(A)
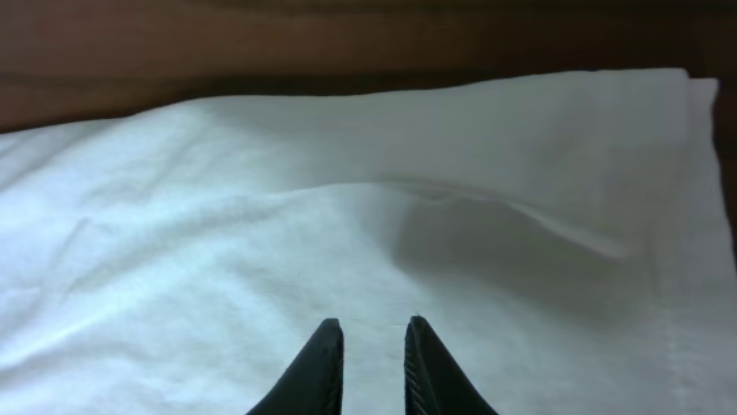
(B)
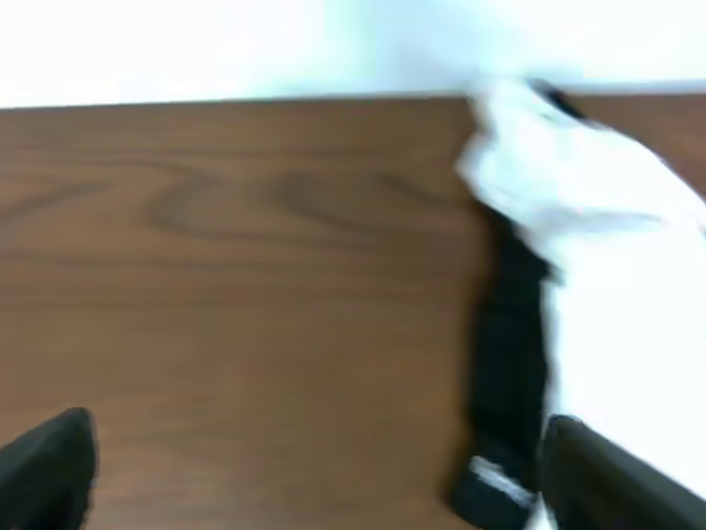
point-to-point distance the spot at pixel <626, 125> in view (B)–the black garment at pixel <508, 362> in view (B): 8.6 in.
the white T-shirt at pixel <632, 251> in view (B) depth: 12.9 in.
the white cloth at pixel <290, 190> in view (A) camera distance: 5.2 in.
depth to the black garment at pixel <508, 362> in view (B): 13.2 in.
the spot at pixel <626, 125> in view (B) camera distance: 16.4 in.
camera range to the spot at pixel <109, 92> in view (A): 5.7 in.
